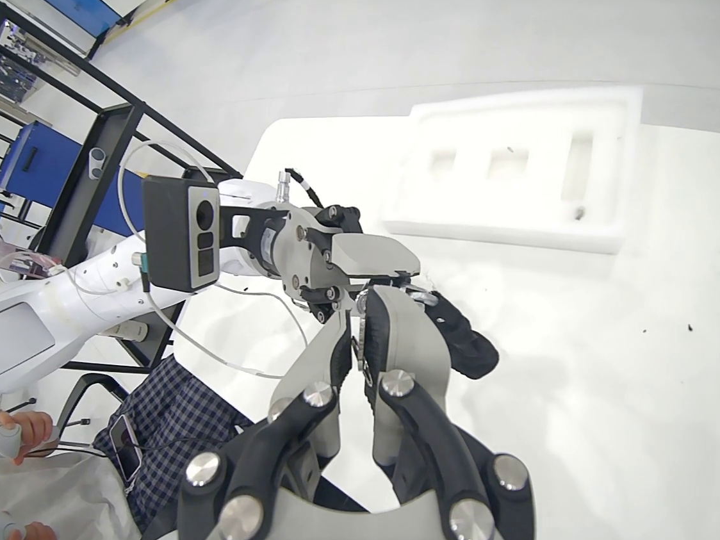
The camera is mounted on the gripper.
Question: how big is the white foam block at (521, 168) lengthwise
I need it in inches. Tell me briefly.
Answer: The actual length of the white foam block at (521, 168) is close to 11.7in.

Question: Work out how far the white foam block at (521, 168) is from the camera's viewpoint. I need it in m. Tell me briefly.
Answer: The white foam block at (521, 168) has a depth from the camera of 0.399m.

